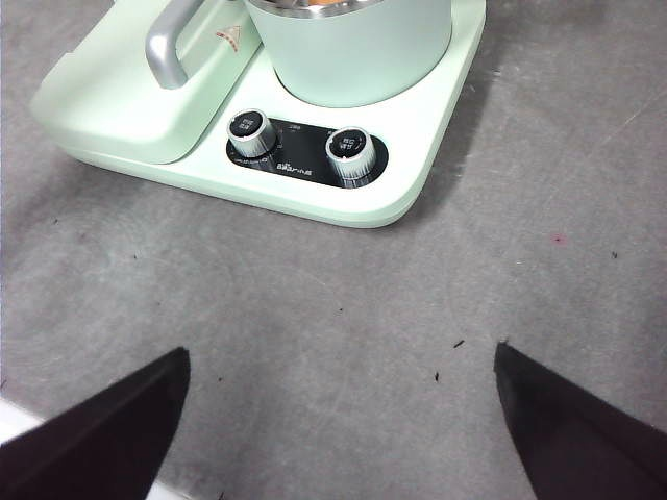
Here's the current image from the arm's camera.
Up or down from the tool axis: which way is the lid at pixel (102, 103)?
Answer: Up
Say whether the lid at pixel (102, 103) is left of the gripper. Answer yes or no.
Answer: Yes
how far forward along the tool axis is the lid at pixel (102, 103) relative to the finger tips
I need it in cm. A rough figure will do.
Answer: 30 cm
